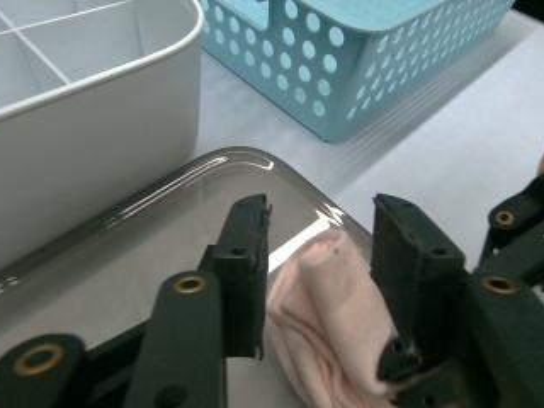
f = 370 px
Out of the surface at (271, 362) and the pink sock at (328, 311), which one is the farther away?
The surface at (271, 362)

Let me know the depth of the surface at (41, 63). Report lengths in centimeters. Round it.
About 16 cm

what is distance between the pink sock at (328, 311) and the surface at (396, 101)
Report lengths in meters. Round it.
About 0.20 m

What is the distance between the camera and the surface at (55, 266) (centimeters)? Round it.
About 16 cm

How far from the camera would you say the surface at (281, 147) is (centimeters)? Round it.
About 23 cm

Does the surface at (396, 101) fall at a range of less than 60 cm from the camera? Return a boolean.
True

